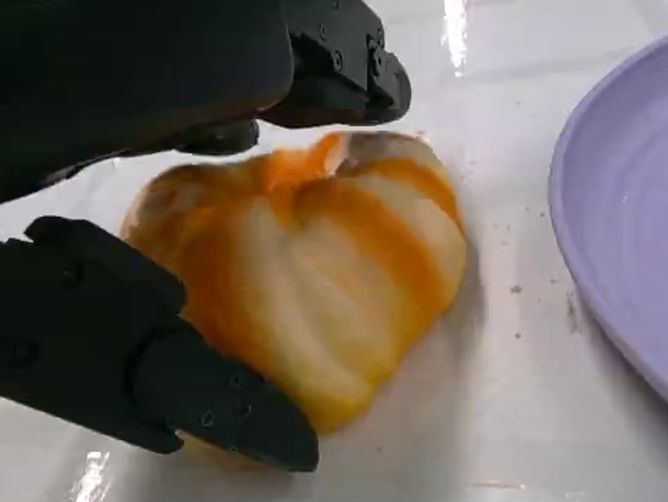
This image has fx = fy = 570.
Prompt: how far is the spot at (644, 484) from the spot at (589, 489) in real life
Response: about 1.0 centimetres

Prompt: Please determine how far apart the spot at (635, 431) and the spot at (189, 446) are.
Response: about 10.8 centimetres

Prompt: What distance separates the spot at (589, 489) from the camera?
Response: about 11.8 centimetres

Prompt: distance from the spot at (238, 221) to the spot at (609, 59)?
Response: about 19.0 centimetres

